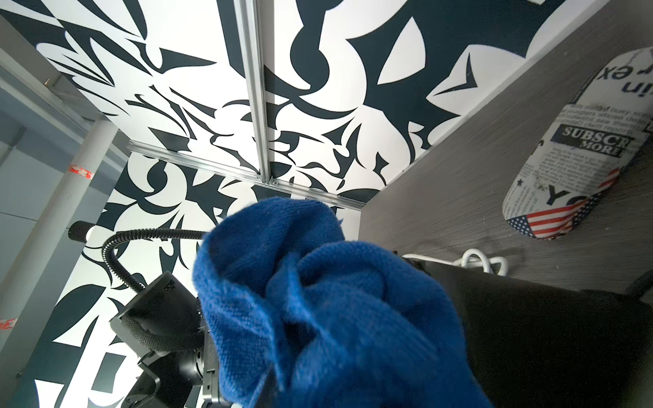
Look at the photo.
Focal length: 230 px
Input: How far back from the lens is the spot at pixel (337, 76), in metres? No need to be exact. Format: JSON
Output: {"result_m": 0.45}
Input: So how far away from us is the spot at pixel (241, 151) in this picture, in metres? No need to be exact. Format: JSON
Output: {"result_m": 0.78}
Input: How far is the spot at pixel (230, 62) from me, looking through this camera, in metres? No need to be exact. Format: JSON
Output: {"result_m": 0.46}
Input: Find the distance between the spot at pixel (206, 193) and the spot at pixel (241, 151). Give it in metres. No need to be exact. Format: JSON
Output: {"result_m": 0.24}
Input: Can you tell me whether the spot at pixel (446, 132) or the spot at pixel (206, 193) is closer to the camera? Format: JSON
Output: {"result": "spot at pixel (446, 132)"}
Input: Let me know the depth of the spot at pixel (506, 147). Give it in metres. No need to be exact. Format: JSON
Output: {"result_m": 0.31}
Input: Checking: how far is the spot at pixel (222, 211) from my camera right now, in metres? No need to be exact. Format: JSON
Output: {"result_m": 0.88}
